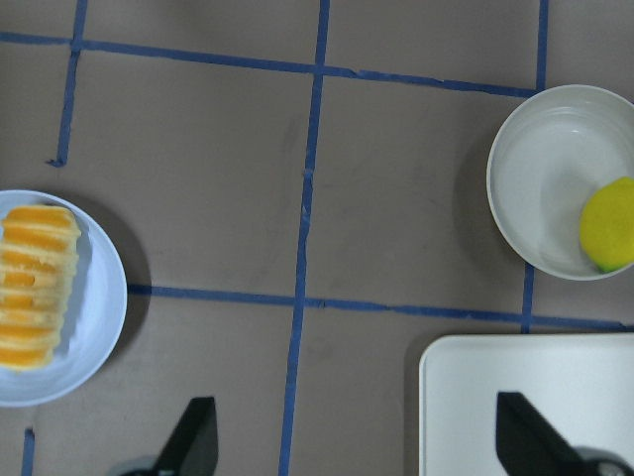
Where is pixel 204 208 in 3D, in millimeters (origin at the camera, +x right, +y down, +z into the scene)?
(-112, -30, 454)

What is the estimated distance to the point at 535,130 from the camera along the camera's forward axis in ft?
1.553

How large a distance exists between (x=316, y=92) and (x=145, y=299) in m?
0.267

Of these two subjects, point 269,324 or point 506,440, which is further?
point 269,324

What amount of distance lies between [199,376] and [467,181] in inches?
13.08

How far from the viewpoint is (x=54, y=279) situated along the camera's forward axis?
1.362 feet

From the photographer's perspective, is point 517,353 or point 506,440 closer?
point 506,440

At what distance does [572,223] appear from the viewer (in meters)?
0.474

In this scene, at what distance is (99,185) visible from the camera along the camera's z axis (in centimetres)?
45.0

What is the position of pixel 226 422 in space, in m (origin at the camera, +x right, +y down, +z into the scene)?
(-0.090, 0.180, 0.452)

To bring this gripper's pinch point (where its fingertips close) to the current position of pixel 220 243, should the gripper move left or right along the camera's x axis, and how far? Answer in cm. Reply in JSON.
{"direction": "left", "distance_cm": 10.9}

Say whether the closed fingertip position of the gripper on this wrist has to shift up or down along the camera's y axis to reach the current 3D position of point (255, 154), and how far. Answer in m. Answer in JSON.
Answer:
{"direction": "up", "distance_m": 0.143}

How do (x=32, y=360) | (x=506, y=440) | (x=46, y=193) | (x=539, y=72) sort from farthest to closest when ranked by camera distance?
(x=539, y=72) > (x=46, y=193) > (x=32, y=360) > (x=506, y=440)

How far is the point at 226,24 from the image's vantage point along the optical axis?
457 millimetres

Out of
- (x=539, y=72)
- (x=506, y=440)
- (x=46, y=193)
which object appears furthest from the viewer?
(x=539, y=72)

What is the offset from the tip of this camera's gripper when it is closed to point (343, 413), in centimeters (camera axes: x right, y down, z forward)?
(1.3, 11.5, 29.9)

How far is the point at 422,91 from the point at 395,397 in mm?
311

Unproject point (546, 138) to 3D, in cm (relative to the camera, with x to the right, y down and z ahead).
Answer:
(23.6, -10.5, 47.5)

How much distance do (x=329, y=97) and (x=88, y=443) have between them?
1.359 ft

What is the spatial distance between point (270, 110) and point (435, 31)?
188 millimetres

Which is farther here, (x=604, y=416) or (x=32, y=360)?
(x=604, y=416)

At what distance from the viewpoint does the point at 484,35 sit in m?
0.475

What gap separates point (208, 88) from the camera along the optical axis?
45.6cm

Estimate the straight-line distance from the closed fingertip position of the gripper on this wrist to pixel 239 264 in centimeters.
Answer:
31.0

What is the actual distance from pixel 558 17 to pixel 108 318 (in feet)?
1.799

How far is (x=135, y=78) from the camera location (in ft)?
1.480

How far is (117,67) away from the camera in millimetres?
450
